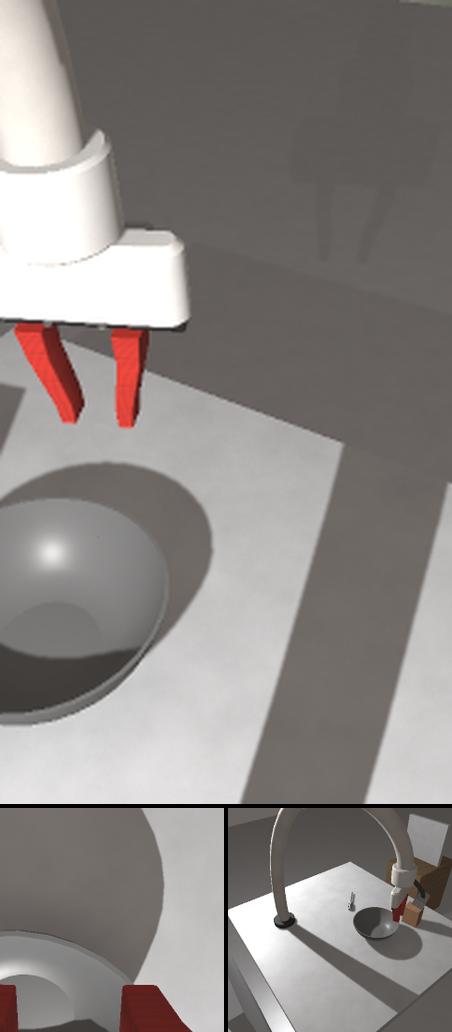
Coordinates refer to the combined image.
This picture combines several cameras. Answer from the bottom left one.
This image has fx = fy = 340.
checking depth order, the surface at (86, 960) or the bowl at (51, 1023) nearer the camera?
The surface at (86, 960) is closer to the camera.
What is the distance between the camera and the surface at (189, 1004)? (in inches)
The camera is 10.4 in from the surface at (189, 1004).
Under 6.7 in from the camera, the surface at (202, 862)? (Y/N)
N
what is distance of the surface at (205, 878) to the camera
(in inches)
Maybe 9.3 in.
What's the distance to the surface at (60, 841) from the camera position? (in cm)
Roughly 21.6 cm from the viewpoint.
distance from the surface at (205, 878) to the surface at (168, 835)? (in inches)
It's about 1.6 in.
